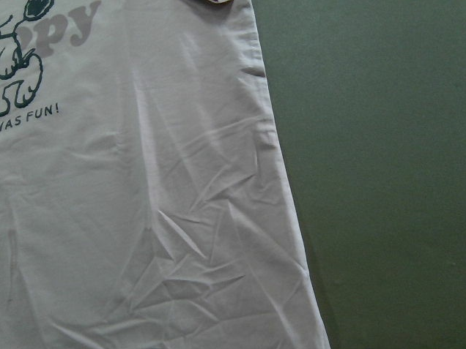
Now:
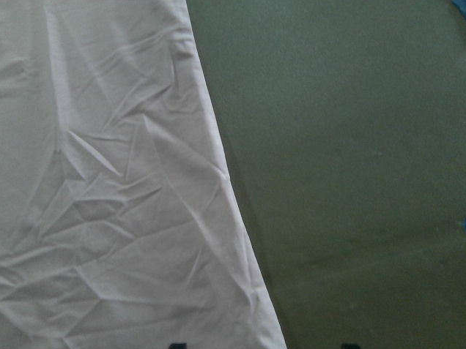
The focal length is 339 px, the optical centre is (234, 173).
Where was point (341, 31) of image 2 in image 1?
[420, 136]
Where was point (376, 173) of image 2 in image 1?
[450, 284]
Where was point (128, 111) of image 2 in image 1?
[213, 196]
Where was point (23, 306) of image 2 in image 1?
out of view
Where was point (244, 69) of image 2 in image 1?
[324, 166]
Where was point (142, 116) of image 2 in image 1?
[226, 202]
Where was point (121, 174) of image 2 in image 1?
[207, 257]
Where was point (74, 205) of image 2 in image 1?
[163, 283]
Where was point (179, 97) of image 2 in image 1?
[262, 187]
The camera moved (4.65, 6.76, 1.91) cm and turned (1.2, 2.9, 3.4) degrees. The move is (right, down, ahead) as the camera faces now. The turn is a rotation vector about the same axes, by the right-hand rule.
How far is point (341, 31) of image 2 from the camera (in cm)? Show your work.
Same point in image 1: (420, 136)
Lens distortion: small
With the camera's turn undone = (420, 136) rotated by (-1.2, -2.9, -3.4) degrees = (396, 134)
Shift in y = 134 - 31 = 103 px
Pixels from centre = 134 - 173 = -39 px
Depth = (focal length * move down - pixels from centre * move ahead) / shift = (339 * 6.76 - (-39) * 1.91) / 103 = (2291.64 - (-74.49)) / 103 = 2366.13 / 103 = 23.0 cm
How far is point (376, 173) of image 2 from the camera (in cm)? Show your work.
Same point in image 1: (450, 284)
Lens distortion: small
With the camera's turn undone = (450, 284) rotated by (-1.2, -2.9, -3.4) degrees = (434, 276)
Shift in y = 276 - 173 = 103 px
Pixels from centre = 276 - 173 = 103 px
Depth = (focal length * move down - pixels from centre * move ahead) / shift = (339 * 6.76 - 103 * 1.91) / 103 = (2291.64 - 196.73) / 103 = 2094.91 / 103 = 20.3 cm
